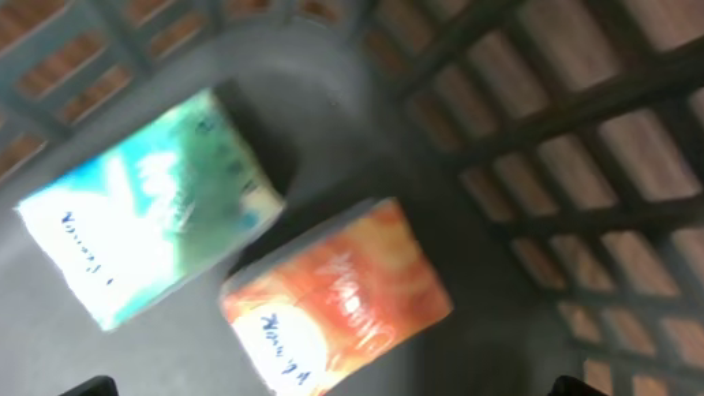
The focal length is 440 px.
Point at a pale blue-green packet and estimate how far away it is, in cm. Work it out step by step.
Location: (139, 219)
Endpoints: (60, 269), (247, 149)
Apparent span = sqrt((247 - 60)**2 + (269 - 149)**2) = 222 px
Actual span ~ 7.3 cm
Distance from the camera = focal length * actual span / apparent span = 440 * 7.3 / 222 = 14.5 cm
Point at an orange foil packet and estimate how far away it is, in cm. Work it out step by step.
Location: (343, 294)
Endpoints: (247, 354), (422, 253)
Apparent span = sqrt((422 - 247)**2 + (354 - 253)**2) = 202 px
Actual span ~ 7.4 cm
Distance from the camera = focal length * actual span / apparent span = 440 * 7.4 / 202 = 16.1 cm
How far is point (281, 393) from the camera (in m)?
0.162
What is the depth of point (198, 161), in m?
0.149
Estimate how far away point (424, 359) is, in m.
0.191
